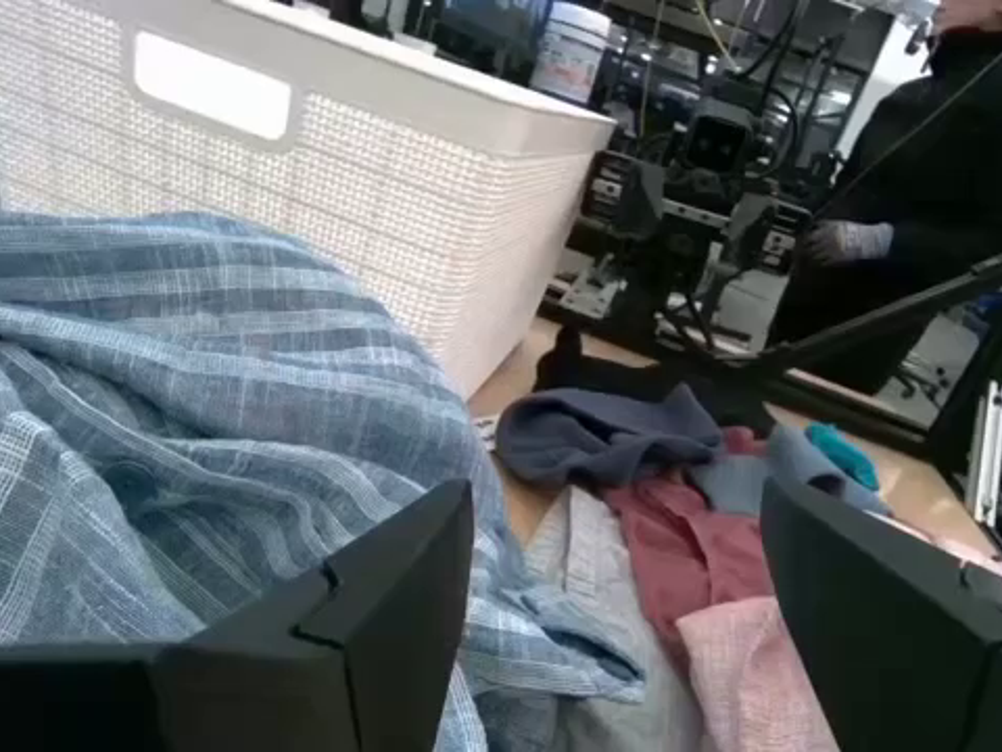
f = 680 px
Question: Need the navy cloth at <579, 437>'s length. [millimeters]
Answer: 162 mm

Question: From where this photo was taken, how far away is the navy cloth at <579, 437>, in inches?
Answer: 17.8 in

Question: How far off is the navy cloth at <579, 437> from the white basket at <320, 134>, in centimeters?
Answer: 24.2 cm

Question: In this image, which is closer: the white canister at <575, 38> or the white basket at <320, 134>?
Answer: the white basket

